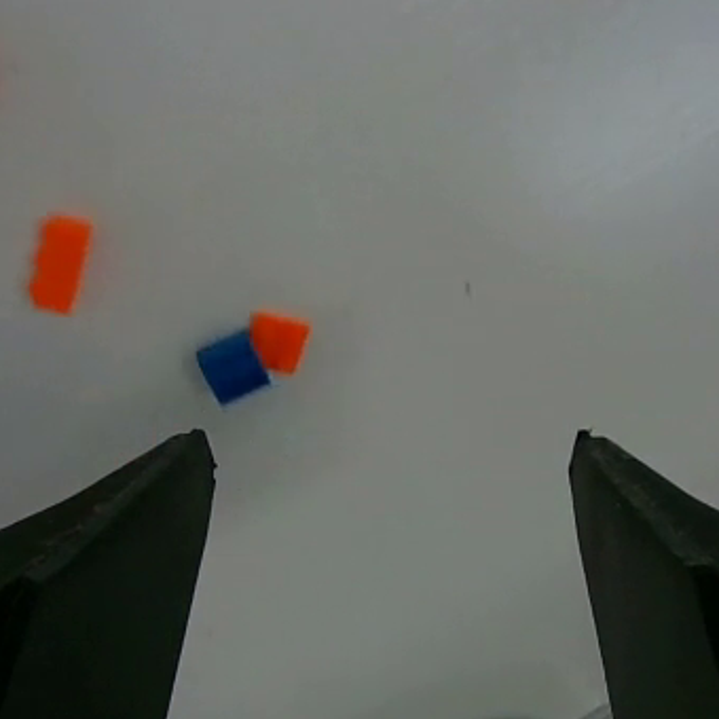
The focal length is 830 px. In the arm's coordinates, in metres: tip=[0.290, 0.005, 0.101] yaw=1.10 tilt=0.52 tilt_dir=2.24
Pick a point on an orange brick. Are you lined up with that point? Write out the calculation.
Orange brick: at (280, 341)
Spot straight below the gripper: (321, 283)
Gap right in the image ≈ -0.013 m
Gap up in the image ≈ -0.016 m
Image right, in the arm's axes = (cos(yaw), sin(yaw)) = (cos(1.10), sin(1.10)) = (0.454, 0.891)
Image up, in the arm's axes = (-sin(yaw), cos(yaw)) = (-0.891, 0.454)
Move = gap right × image right + gap up × image up = -0.013 × (0.454, 0.891) + (-0.016) × (-0.891, 0.454) = (0.008, -0.019) m
Target = tip + move = (0.290, 0.005) + (0.008, -0.019) = (0.298, -0.014) m
Distance to move = √(0.008² + (-0.019)²) = 0.021 m
Lined up (within 0.02 m)? 0.021 ≥ 0.02, so no
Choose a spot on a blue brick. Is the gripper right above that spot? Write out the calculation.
Blue brick: at (231, 369)
Spot straight below the gripper: (321, 283)
Gap right in the image ≈ -0.028 m
Gap up in the image ≈ -0.021 m
Image right, in the arm's axes = (cos(yaw), sin(yaw)) = (cos(1.10), sin(1.10)) = (0.454, 0.891)
Image up, in the arm's axes = (-sin(yaw), cos(yaw)) = (-0.891, 0.454)
Move = gap right × image right + gap up × image up = -0.028 × (0.454, 0.891) + (-0.021) × (-0.891, 0.454) = (0.006, -0.034) m
Target = tip + move = (0.290, 0.005) + (0.006, -0.034) = (0.296, -0.029) m
Distance to move = √(0.006² + (-0.034)²) = 0.035 m
Lined up (within 0.02 m)? 0.035 ≥ 0.02, so no
